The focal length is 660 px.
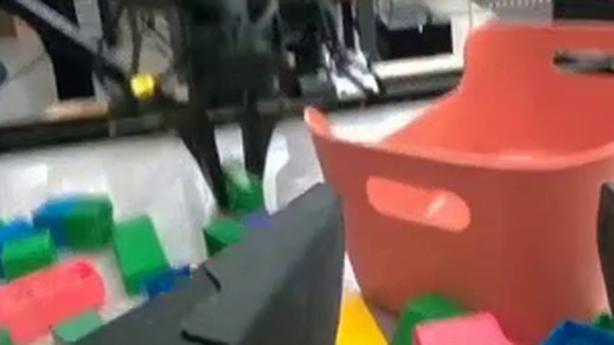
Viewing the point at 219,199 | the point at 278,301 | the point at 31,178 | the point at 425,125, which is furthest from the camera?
the point at 31,178

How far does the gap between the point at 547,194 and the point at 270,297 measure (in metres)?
0.244

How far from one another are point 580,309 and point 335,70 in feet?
1.663

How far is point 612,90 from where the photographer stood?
502mm

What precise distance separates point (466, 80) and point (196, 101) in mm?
216

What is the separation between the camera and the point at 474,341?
0.227 meters

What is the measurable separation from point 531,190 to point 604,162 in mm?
36

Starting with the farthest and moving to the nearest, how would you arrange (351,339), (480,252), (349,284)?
1. (349,284)
2. (351,339)
3. (480,252)

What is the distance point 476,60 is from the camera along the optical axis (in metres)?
0.544

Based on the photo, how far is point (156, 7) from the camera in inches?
18.22

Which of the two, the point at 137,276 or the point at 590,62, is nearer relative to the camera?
the point at 137,276

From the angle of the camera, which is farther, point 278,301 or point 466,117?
point 466,117

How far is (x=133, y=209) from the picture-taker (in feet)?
1.955

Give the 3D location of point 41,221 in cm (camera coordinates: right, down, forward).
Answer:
(-19.5, 3.5, 53.6)

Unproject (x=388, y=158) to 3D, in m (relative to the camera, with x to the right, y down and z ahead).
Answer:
(0.041, -0.007, 0.332)

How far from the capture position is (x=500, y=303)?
334mm

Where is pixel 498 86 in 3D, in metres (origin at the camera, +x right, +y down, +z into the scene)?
(0.165, -0.073, 0.556)

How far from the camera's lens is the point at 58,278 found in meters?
0.454

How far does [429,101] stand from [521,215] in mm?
476

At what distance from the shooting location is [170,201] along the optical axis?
599mm

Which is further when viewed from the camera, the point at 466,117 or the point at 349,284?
the point at 466,117

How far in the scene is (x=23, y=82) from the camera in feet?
11.454

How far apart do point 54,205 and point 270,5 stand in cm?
28.2
